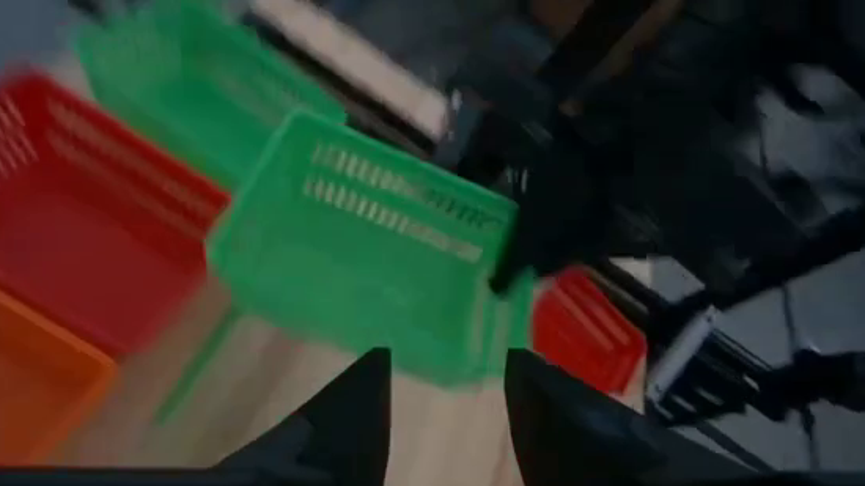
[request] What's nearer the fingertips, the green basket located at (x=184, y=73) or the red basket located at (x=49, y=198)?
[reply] The red basket.
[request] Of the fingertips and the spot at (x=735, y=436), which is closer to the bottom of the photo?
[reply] The spot at (x=735, y=436).
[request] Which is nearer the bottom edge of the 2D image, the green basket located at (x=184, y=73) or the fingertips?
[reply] The fingertips.
